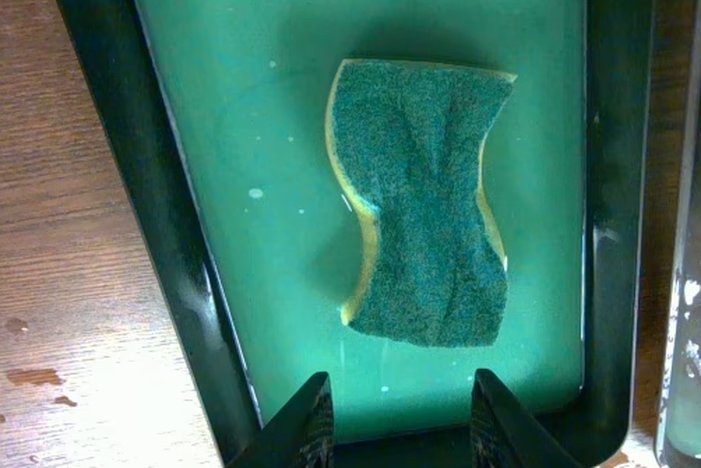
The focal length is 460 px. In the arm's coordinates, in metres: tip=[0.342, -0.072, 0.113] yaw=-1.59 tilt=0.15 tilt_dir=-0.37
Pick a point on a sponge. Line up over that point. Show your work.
Sponge: pixel (412, 109)
Where the gripper would land: (391, 245)
Offset right in the picture ≈ 0.008 m
Offset up in the picture ≈ 0.054 m
Picture right, in the arm's axes = (cos(yaw), sin(yaw)) = (cos(-1.59), sin(-1.59)) = (-0.019, -1.000)
Picture up, in the arm's axes = (-sin(yaw), cos(yaw)) = (1.000, -0.019)
Move = offset right × picture right + offset up × picture up = 0.008 × (-0.019, -1.000) + 0.054 × (1.000, -0.019) = (0.054, -0.009) m
Goal = tip + move = (0.342, -0.072) + (0.054, -0.009) = (0.396, -0.081) m
Distance to move = √(0.054² + (-0.009)²) = 0.055 m
Lined up to begin with (within 0.02 m)? 0.055 ≥ 0.02, so no
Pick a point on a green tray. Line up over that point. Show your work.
Green tray: pixel (425, 457)
Where the gripper would land: (391, 245)
Offset right in the picture ≈ 0.018 m
Offset up in the picture ≈ -0.122 m
Picture right, in the arm's axes = (cos(yaw), sin(yaw)) = (cos(-1.59), sin(-1.59)) = (-0.019, -1.000)
Picture up, in the arm's axes = (-sin(yaw), cos(yaw)) = (1.000, -0.019)
Move = offset right × picture right + offset up × picture up = 0.018 × (-0.019, -1.000) + (-0.122) × (1.000, -0.019) = (-0.122, -0.016) m
Goal = tip + move = (0.342, -0.072) + (-0.122, -0.016) = (0.220, -0.088) m
Distance to move = √((-0.122)² + (-0.016)²) = 0.123 m
Lined up to begin with (within 0.02 m)? 0.123 ≥ 0.02, so no
